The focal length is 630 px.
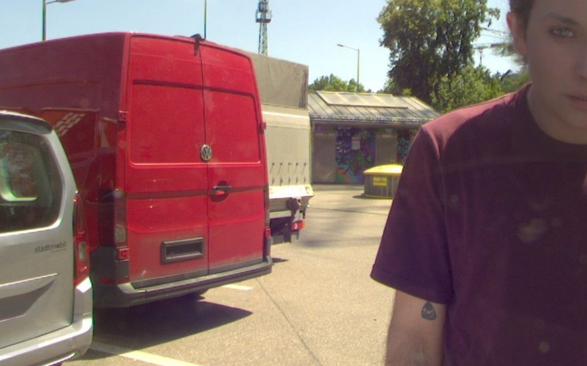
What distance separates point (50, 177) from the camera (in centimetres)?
394

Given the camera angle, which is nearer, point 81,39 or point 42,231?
point 42,231

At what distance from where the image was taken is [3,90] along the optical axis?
591cm

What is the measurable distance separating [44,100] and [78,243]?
6.96ft

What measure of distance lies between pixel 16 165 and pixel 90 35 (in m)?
1.89

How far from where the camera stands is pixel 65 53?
5.35 metres

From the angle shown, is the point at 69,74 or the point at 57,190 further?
the point at 69,74

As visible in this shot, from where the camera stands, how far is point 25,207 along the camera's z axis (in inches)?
146

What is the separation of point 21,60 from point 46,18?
77.7 ft

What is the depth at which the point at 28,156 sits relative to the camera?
12.6ft

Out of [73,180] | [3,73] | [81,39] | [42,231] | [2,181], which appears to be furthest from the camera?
[3,73]

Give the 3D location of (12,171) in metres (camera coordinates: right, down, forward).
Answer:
(-1.72, -0.07, 3.67)

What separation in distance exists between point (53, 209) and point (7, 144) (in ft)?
1.54

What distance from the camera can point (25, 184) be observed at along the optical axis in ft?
12.2

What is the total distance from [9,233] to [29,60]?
2684 mm

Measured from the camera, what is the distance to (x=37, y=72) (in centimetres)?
560

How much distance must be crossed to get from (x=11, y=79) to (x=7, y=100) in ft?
0.65

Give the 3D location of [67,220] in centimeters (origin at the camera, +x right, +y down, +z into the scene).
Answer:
(-149, 22, 392)

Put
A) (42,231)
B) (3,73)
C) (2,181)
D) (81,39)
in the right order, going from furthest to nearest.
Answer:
(3,73) → (81,39) → (2,181) → (42,231)

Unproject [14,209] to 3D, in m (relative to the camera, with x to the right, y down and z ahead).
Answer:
(-1.78, 0.15, 3.85)

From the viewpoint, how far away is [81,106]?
16.9ft

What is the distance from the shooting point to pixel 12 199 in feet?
14.2

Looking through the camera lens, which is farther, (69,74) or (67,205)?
(69,74)
